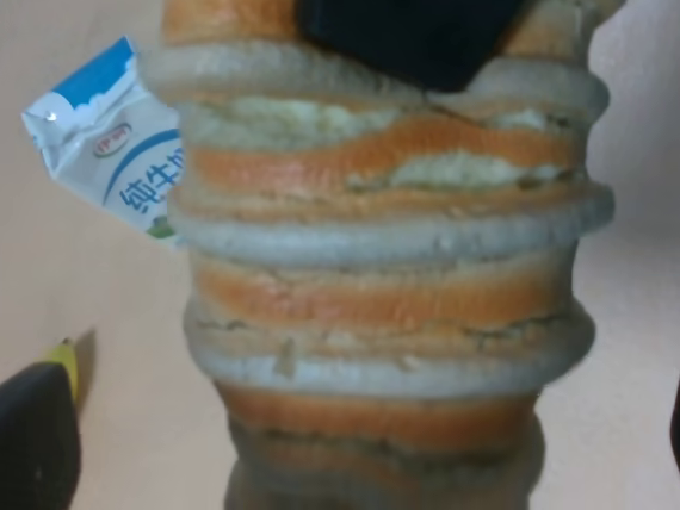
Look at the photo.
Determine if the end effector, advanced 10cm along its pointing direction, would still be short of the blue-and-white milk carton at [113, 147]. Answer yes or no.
Yes
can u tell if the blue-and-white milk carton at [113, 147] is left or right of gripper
Left
